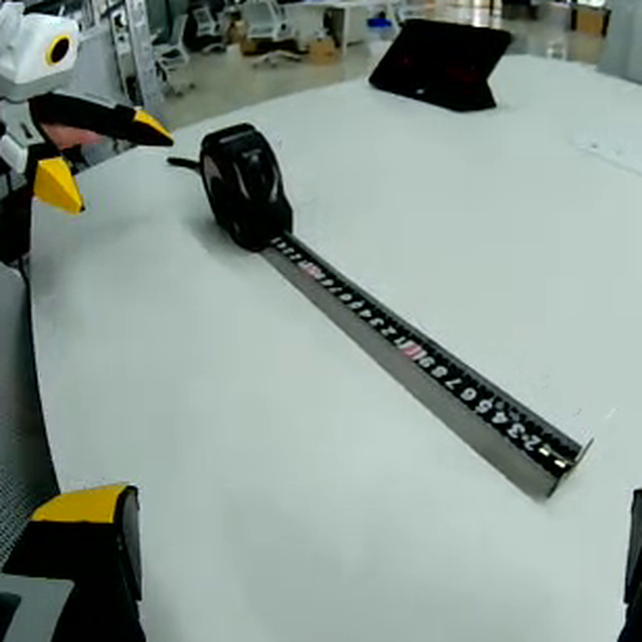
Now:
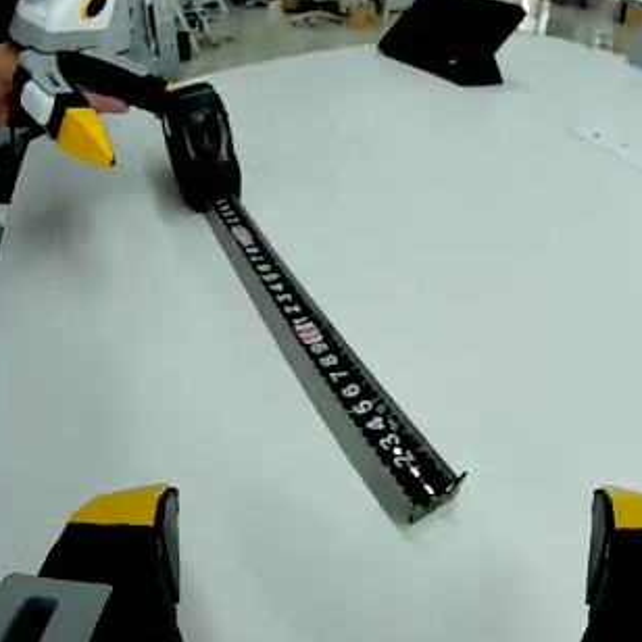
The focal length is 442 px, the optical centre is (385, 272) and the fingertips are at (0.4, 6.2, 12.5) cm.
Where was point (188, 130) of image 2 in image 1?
[241, 170]
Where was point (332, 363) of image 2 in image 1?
[443, 374]
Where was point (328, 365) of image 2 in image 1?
[440, 376]
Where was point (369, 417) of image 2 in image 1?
[492, 414]
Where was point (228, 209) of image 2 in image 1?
[286, 246]
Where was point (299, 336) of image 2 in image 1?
[405, 354]
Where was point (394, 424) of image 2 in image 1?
[516, 415]
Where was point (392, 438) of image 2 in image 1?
[519, 429]
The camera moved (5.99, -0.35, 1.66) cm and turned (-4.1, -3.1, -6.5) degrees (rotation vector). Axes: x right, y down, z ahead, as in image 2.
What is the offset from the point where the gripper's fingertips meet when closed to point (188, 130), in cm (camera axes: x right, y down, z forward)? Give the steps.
Same point in image 1: (241, 170)
Lens distortion: too large to triangulate
Depth: about 27.9 cm
Right of the camera: about -13.9 cm
Down from the camera: about -10.1 cm
Offset = (right, down, depth) - fingertips = (-13.9, -10.1, 27.9) - (0.4, 6.2, 12.5) = (-14.3, -16.3, 15.4) cm
If I closed now, would that point be between the fingertips? no
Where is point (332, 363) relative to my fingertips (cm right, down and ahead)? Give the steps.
Same point in image 1: (443, 374)
Lens distortion: small
Without the rotation = (443, 374) rotated by (4.1, 3.1, 6.5) degrees = (456, 349)
Parallax in x = 456 - 332 = 124 px
Pixels from centre = 456 - 385 = 71 px
Depth = (focal length * move right - pixels from centre * move ahead) / parallax = (442 * 5.99 - 71 * 1.66) / 124 = (2647.58 - 117.86) / 124 = 2529.72 / 124 = 20.4 cm
Right of the camera = (x - centre x) * depth / focal length = (332 - 385) * 20.4 / 442 = -2.4 cm
Down from the camera = (y - centre y) * depth / focal length = (363 - 272) * 20.4 / 442 = 4.2 cm
Offset = (right, down, depth) - fingertips = (-2.4, 4.2, 20.4) - (0.4, 6.2, 12.5) = (-2.8, -2.0, 7.9) cm
If I closed now, would that point be between the fingertips? no
